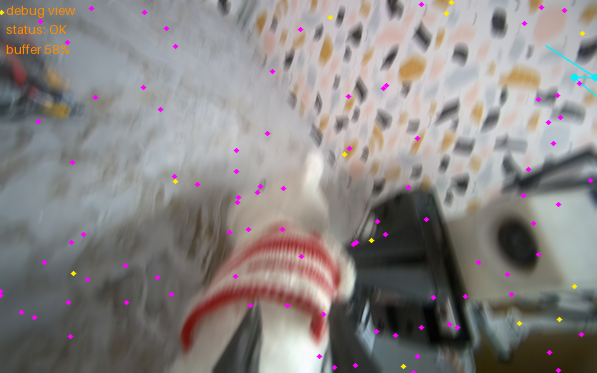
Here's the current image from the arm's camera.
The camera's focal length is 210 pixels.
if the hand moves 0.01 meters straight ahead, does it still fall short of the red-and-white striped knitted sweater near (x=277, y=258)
Yep
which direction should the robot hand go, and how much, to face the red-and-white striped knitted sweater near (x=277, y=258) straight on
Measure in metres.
0.008 to the left, 0.010 up
